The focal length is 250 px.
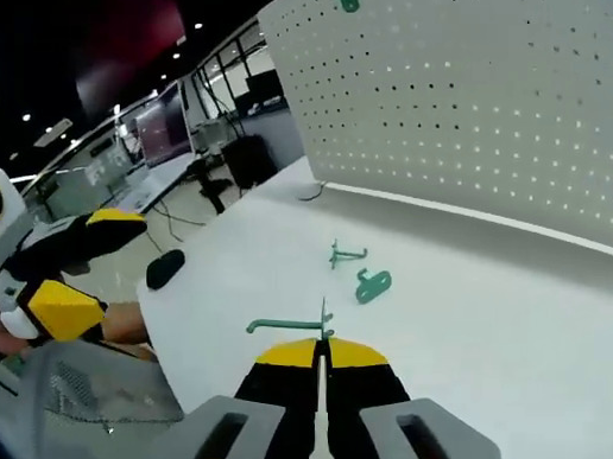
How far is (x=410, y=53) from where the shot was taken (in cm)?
21.9

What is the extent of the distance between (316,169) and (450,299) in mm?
352

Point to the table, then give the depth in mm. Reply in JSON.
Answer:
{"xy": [497, 320], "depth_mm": 176}

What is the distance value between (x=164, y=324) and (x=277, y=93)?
2.897 metres

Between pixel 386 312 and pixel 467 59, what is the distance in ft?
0.930

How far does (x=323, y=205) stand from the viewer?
0.445m

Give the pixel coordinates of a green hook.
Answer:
(291,324)

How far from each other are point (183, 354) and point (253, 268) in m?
0.164

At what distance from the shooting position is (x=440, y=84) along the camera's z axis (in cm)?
22.0

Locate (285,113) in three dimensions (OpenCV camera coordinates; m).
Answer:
(-0.200, -1.053, 2.104)

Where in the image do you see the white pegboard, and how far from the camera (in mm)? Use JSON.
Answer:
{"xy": [510, 83], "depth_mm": 158}

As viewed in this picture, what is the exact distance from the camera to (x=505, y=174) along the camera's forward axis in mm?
225

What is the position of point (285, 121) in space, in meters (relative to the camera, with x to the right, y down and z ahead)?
(-0.202, -0.995, 2.166)

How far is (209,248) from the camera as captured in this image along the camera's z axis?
1.501 ft

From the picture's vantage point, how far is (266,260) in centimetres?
37.3

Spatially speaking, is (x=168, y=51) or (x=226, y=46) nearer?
(x=168, y=51)

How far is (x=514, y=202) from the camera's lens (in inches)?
9.15

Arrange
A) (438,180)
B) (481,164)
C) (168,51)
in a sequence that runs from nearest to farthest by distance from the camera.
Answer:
(481,164)
(438,180)
(168,51)

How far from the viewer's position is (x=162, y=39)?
393mm

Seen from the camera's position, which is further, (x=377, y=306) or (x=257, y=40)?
(x=257, y=40)
